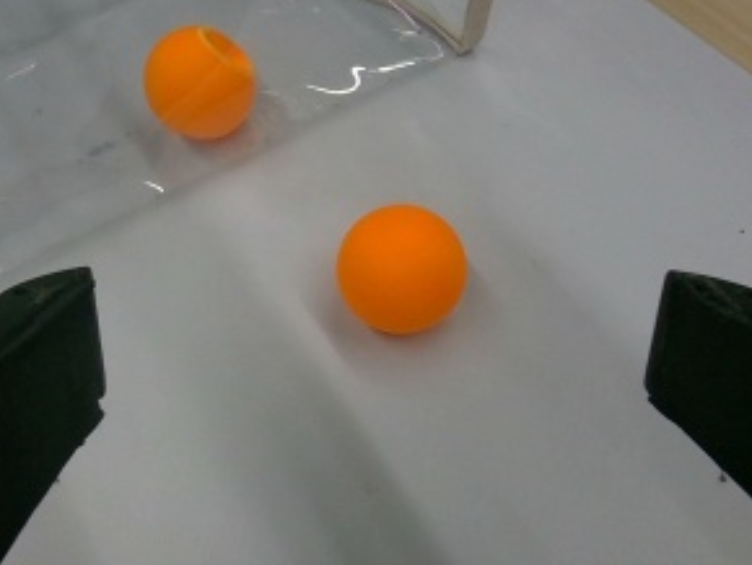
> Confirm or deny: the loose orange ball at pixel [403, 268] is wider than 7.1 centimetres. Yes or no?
No
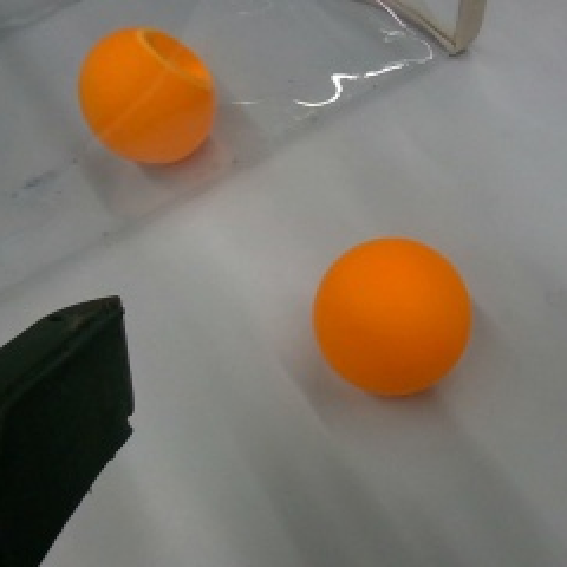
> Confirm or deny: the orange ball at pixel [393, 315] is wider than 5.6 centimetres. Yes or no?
No
